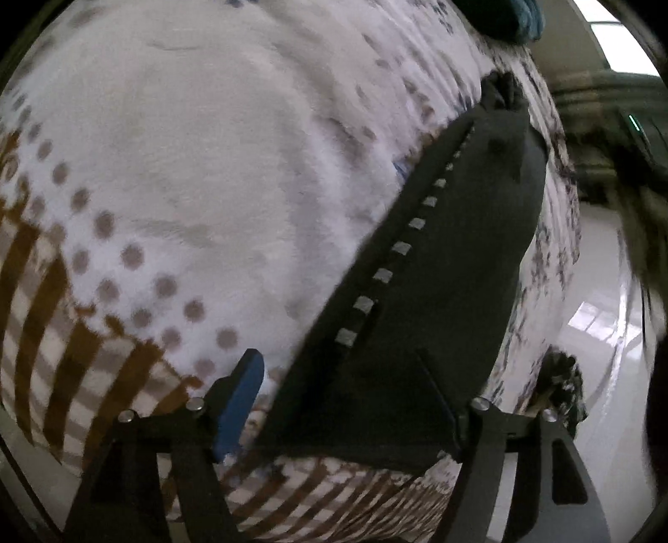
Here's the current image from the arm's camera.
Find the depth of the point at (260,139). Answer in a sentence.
Relative to the camera, the point at (260,139) sits at a depth of 12.1cm.
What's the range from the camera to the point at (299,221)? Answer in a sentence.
Seen from the camera, the point at (299,221) lies at a depth of 13.6cm.
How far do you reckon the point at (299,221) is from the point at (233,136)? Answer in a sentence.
The distance separating the point at (299,221) and the point at (233,136) is roughly 5.9cm.
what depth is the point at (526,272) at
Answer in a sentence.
The point at (526,272) sits 37.1cm from the camera.
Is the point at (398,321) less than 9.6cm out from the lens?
No.
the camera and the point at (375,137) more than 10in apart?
No.
